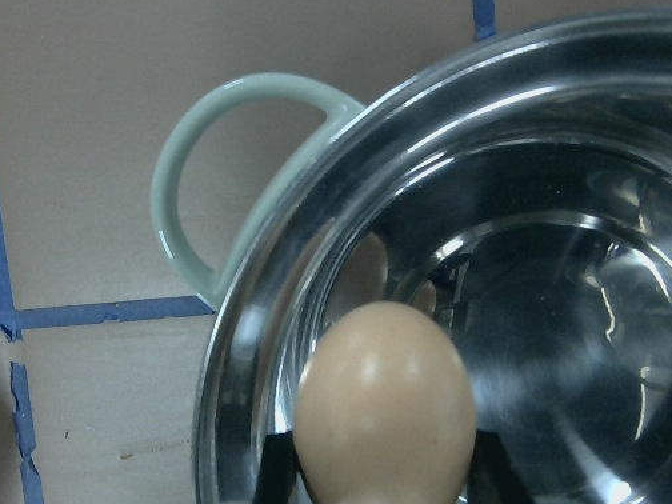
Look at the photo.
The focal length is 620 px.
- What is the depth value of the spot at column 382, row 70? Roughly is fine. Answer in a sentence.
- I'd estimate 29 cm.
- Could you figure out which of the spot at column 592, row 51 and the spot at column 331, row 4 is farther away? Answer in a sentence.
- That's the spot at column 331, row 4.
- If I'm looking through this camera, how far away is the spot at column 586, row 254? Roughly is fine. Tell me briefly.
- Looks like 24 cm.
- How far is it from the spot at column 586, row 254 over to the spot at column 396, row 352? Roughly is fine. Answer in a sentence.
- It's about 14 cm.
